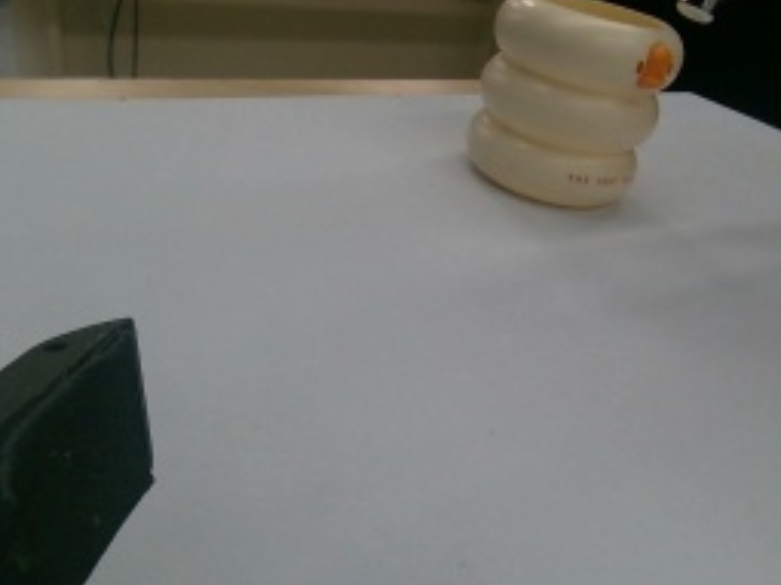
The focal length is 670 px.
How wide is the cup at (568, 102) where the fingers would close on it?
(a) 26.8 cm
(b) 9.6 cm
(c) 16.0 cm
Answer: b
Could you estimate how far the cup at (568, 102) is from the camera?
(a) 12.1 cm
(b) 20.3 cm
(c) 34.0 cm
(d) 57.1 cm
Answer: c
